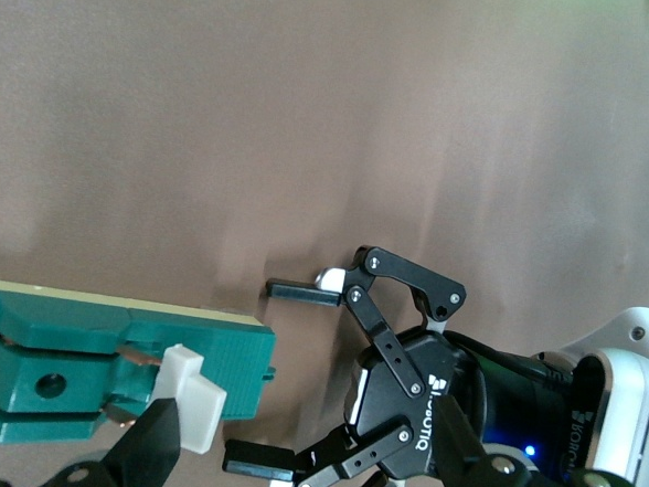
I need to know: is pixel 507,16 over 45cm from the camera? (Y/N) N
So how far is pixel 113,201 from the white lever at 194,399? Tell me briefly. Roughly 9cm.
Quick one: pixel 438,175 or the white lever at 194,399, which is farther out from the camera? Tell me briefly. Probably pixel 438,175.
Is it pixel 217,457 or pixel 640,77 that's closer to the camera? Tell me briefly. Should be pixel 217,457.
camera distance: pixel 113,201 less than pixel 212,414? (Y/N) N
